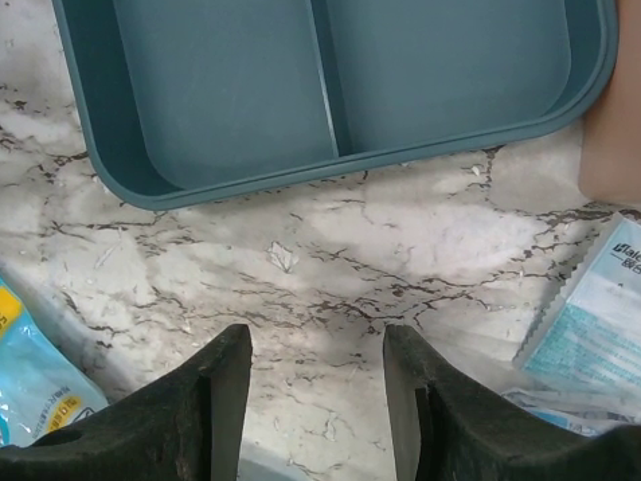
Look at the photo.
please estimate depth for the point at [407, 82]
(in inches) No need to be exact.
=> Roughly 7in.
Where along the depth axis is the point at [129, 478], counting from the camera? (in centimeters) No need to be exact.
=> About 6cm.
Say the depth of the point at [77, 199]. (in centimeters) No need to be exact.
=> It's 21cm away.
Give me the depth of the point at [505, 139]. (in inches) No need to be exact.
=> It's 6in away.
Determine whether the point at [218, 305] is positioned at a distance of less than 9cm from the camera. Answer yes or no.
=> No.
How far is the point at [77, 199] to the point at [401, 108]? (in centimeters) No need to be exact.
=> Just about 13cm.
